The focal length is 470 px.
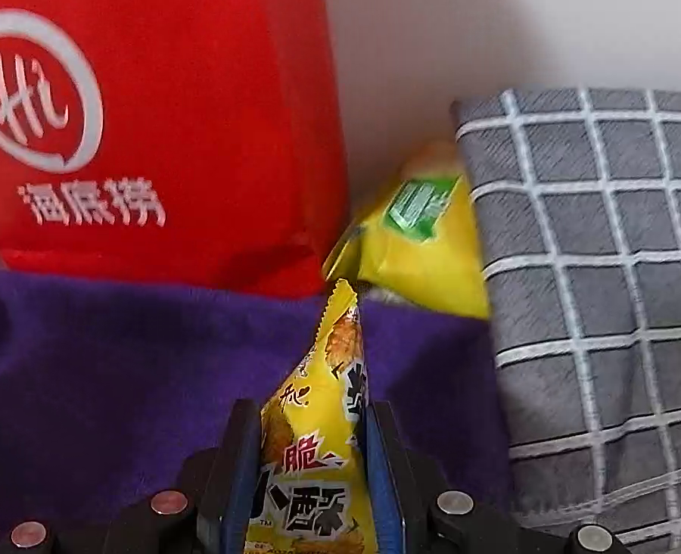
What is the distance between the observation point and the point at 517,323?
0.605ft

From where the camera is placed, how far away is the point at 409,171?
252mm

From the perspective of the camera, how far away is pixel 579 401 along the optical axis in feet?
0.54

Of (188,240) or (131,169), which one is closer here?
(131,169)

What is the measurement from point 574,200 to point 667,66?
0.14 metres

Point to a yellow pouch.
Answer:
(416,243)

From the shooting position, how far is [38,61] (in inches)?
5.55

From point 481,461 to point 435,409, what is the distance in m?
0.03

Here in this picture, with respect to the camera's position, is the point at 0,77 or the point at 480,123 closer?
the point at 0,77

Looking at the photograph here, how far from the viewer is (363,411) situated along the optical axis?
0.11 meters

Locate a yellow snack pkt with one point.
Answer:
(314, 461)

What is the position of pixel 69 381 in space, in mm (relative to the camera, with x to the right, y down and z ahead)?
(-158, 60, 236)

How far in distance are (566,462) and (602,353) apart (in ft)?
0.16

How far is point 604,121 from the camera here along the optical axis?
209mm

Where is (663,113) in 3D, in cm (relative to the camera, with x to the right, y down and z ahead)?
(18.1, -9.2, 20.3)

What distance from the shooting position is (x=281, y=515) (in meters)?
0.10

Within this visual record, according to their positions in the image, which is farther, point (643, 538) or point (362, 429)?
point (643, 538)

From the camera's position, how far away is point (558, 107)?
215mm

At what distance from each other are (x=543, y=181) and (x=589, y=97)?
61mm
